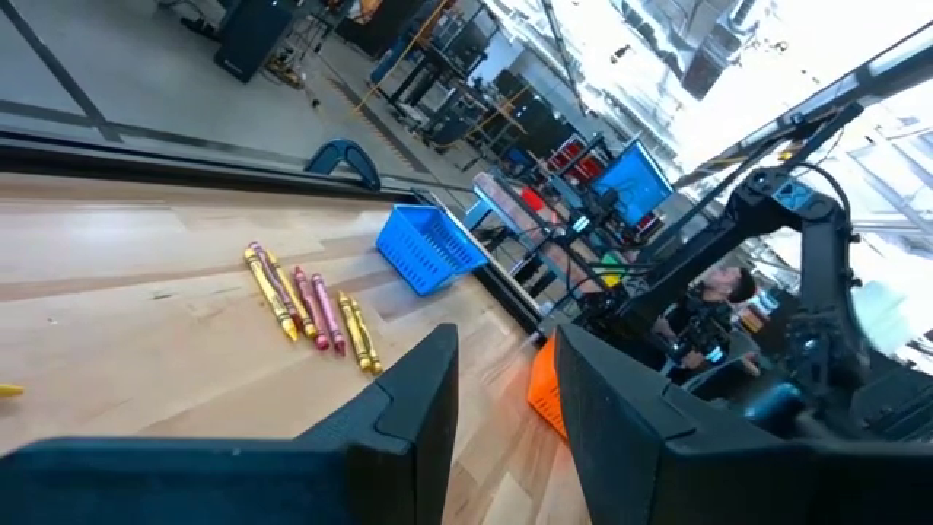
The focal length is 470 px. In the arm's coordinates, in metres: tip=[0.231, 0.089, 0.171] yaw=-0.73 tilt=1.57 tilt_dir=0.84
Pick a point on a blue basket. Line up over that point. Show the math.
Blue basket: at (423, 242)
Where the gripper would land: below the picture
Gap right in the picture ~ 0.019 m
Gap up in the picture ~ 0.428 m
Picture right, in the arm's axes = (cos(yaw), sin(yaw)) = (cos(-0.73), sin(-0.73)) = (0.745, -0.667)
Picture up, in the arm's axes = (-sin(yaw), cos(yaw)) = (0.667, 0.745)
Move = gap right * picture right + gap up * picture up = 0.019 * (0.745, -0.667) + 0.428 * (0.667, 0.745) = (0.300, 0.306) m
New position = tip + move = (0.231, 0.089) + (0.300, 0.306) = (0.531, 0.395) m
Distance to move = sqrt(0.300**2 + 0.306**2) = 0.429 m
Lined up already (within 0.02 m)? 0.429 >= 0.02, so no
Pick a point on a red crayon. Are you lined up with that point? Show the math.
Red crayon: at (306, 290)
Where the gripper would land: below the picture
Gap right in the picture ~ -0.047 m
Gap up in the picture ~ 0.271 m
Picture right, in the arm's axes = (cos(yaw), sin(yaw)) = (cos(-0.73), sin(-0.73)) = (0.745, -0.667)
Picture up, in the arm's axes = (-sin(yaw), cos(yaw)) = (0.667, 0.745)
Move = gap right * picture right + gap up * picture up = -0.047 * (0.745, -0.667) + 0.271 * (0.667, 0.745) = (0.146, 0.233) m
New position = tip + move = (0.231, 0.089) + (0.146, 0.233) = (0.377, 0.322) m
Distance to move = sqrt(0.146**2 + 0.233**2) = 0.275 m
Lined up (within 0.02 m)? 0.275 >= 0.02, so no
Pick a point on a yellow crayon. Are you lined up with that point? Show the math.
Yellow crayon: at (254, 261)
Where the gripper would land: below the picture
Gap right in the picture ~ -0.092 m
Gap up in the picture ~ 0.257 m
Picture right, in the arm's axes = (cos(yaw), sin(yaw)) = (cos(-0.73), sin(-0.73)) = (0.745, -0.667)
Picture up, in the arm's axes = (-sin(yaw), cos(yaw)) = (0.667, 0.745)
Move = gap right * picture right + gap up * picture up = -0.092 * (0.745, -0.667) + 0.257 * (0.667, 0.745) = (0.103, 0.253) m
New position = tip + move = (0.231, 0.089) + (0.103, 0.253) = (0.334, 0.342) m
Distance to move = sqrt(0.103**2 + 0.253**2) = 0.273 m
Lined up (within 0.02 m)? 0.273 >= 0.02, so no
